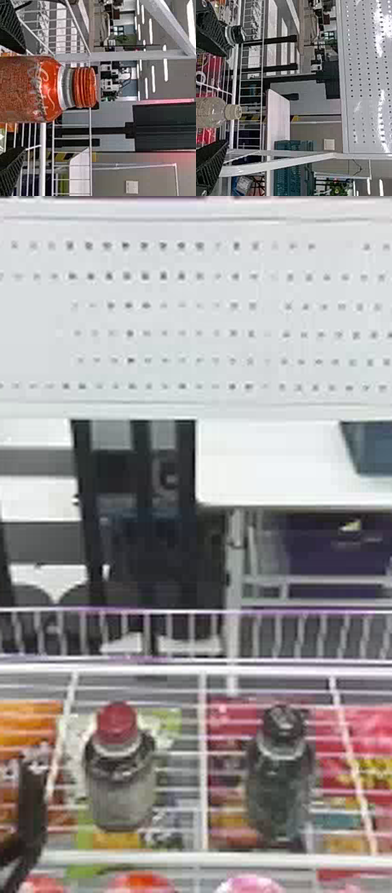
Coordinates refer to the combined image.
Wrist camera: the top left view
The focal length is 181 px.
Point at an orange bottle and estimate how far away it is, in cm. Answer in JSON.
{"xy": [8, 89], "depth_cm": 15.2}
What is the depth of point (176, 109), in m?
1.249
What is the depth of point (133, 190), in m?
1.788
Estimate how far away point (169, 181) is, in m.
1.752
